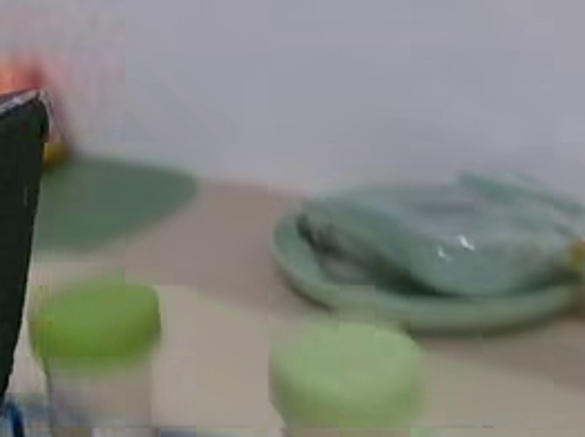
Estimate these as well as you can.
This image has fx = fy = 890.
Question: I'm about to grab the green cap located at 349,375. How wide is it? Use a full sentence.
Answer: For the green cap located at 349,375, the width is 3 cm.

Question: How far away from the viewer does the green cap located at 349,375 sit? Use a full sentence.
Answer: The estimated depth of the green cap located at 349,375 from the camera is 19 cm.

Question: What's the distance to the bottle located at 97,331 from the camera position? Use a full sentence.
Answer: The bottle located at 97,331 sits 22 cm from the camera.

